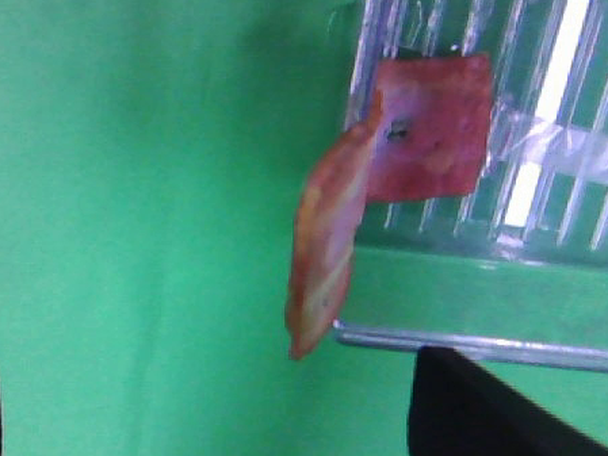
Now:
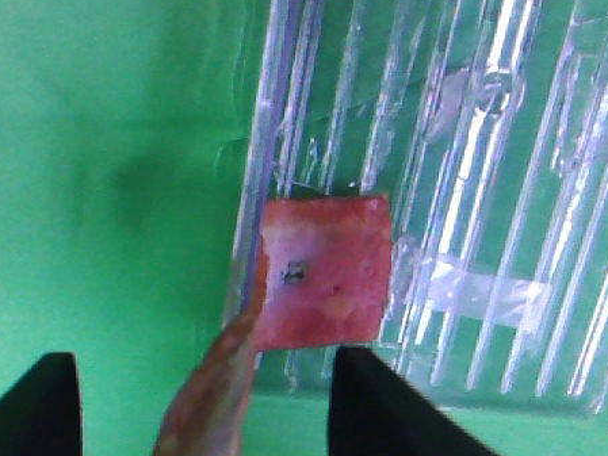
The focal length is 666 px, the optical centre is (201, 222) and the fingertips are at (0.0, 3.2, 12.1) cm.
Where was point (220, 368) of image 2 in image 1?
[350, 152]
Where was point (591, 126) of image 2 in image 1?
out of view
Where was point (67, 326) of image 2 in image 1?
[194, 182]
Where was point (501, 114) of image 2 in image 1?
out of view
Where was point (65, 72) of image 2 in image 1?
out of view
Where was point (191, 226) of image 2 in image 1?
[303, 89]
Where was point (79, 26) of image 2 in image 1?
out of view
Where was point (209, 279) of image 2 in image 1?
[318, 139]
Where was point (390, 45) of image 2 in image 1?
out of view
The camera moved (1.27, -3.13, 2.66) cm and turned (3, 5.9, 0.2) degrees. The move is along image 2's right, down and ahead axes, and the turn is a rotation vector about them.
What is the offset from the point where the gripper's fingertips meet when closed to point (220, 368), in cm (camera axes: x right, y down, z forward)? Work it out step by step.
In image 1: (350, 152)
Lens distortion: small
Without the rotation = (350, 152) rotated by (-3, -5.9, -0.2) degrees = (279, 188)
Shift in y = 188 − 368 = -180 px
Pixels from centre = 188 − 222 = -34 px
Depth = (focal length × move down − pixels from centre × move ahead) / shift = (666 × (-3.13) − (-34) × 2.66) / (-180) = (-2084.58 − (-90.44)) / (-180) = -1994.14 / (-180) = 11.1 cm
Right of the camera = (x − centre x) × depth / focal length = (220 − 201) × 11.1 / 666 = 0.3 cm
Down from the camera = (y − centre y) × depth / focal length = (368 − 222) × 11.1 / 666 = 2.4 cm
From the fingertips = (right, down, depth) − fingertips = (0.3, 2.4, 11.1) − (0.0, 3.2, 12.1) = (0.3, -0.8, -1.0) cm
Between the fingers? maybe
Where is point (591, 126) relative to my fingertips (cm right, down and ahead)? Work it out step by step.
In image 1: out of view, so can't triangulate
Estimated depth ≈ 17.8 cm
Right of the camera = (x − centre x) × depth / focal length = (591 − 201) × 17.8 / 666 = 10.4 cm
Down from the camera = (y − centre y) × depth / focal length = (126 − 222) × 17.8 / 666 = -2.6 cm
From the fingertips = (right, down, depth) − fingertips = (10.4, -2.6, 17.8) − (0.0, 3.2, 12.1) = (10.4, -5.8, 5.7) cm
Between the fingers? no
